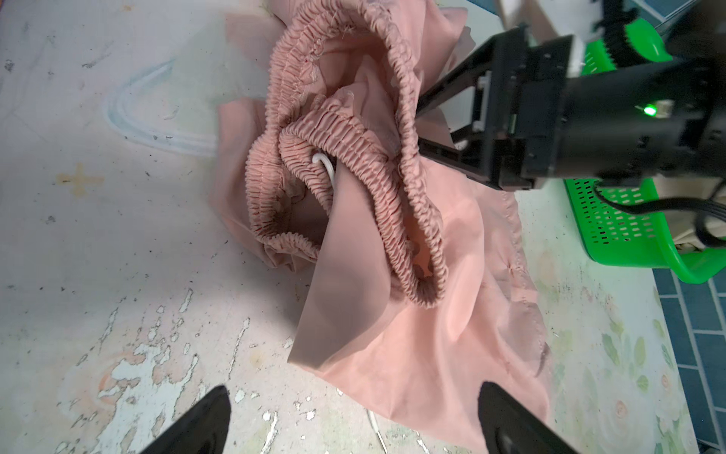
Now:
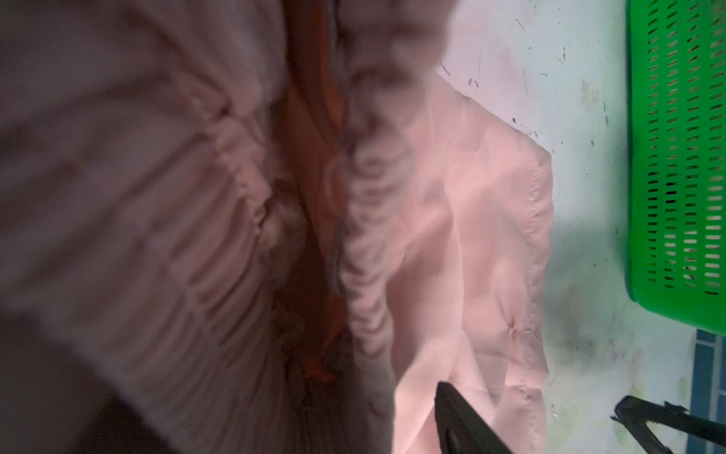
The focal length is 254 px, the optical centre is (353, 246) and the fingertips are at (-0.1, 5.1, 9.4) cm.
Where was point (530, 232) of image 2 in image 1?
[507, 216]
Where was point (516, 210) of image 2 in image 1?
[496, 206]
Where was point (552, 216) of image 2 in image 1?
[518, 207]
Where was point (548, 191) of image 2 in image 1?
[512, 194]
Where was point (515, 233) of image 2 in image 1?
[499, 218]
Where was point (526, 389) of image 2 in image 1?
[526, 302]
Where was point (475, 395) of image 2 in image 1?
[497, 298]
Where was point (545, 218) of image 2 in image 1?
[513, 208]
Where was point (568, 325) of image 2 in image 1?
[549, 275]
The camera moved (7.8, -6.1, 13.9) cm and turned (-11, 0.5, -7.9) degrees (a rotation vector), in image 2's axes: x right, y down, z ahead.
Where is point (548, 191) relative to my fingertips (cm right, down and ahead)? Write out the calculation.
In image 1: (512, 194)
Lens distortion: small, but non-square pixels can throw off triangulation
Depth ≈ 19.6 cm
Right of the camera ≈ 15.1 cm
Down from the camera ≈ -4.0 cm
Offset = (right, down, depth) − fingertips = (15.1, -4.0, 19.6) − (-0.1, 5.1, 9.4) = (15.2, -9.1, 10.2) cm
Would closing now pinch that exact spot? no
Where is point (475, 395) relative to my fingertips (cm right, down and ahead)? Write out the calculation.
In image 1: (497, 298)
Lens distortion: small
Without the rotation = (497, 298) rotated by (11, -0.5, 7.9) degrees = (485, 267)
Parallax in y = 267 − 395 = -128 px
Pixels from centre = 267 − 246 = 21 px
Depth = (focal length × move down − pixels from centre × move ahead) ÷ parallax = (254 × (-6.1) − 21 × 13.9) ÷ (-128) = (-1549.4 − 291.9) ÷ (-128) = -1841.3 ÷ (-128) = 14.4 cm
Right of the camera ≈ 6.9 cm
Down from the camera ≈ 7.9 cm
Offset = (right, down, depth) − fingertips = (6.9, 7.9, 14.4) − (-0.1, 5.1, 9.4) = (7.0, 2.8, 5.0) cm
Would closing now pinch that exact spot? no
